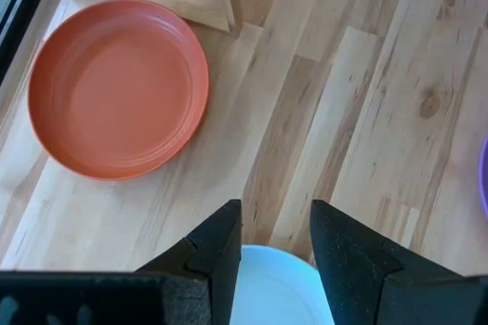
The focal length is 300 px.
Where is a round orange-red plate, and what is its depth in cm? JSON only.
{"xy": [118, 84], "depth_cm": 34.0}
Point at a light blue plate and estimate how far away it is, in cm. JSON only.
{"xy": [280, 298], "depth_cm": 30.2}
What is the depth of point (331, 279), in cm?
8.5
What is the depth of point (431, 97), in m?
0.319
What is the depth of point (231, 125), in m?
0.332
